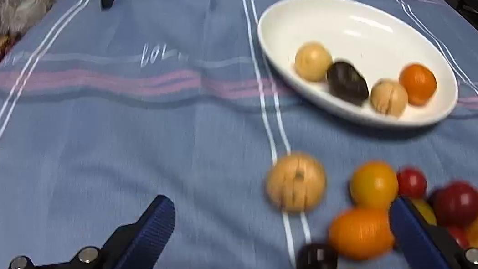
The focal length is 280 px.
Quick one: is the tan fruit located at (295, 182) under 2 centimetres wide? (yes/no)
no
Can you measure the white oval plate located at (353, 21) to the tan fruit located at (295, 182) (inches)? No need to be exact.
around 12 inches
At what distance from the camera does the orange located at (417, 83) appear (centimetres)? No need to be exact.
around 27 centimetres
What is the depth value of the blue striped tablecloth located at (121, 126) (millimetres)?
around 220 millimetres
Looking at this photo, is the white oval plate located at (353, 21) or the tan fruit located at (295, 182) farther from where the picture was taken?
the white oval plate
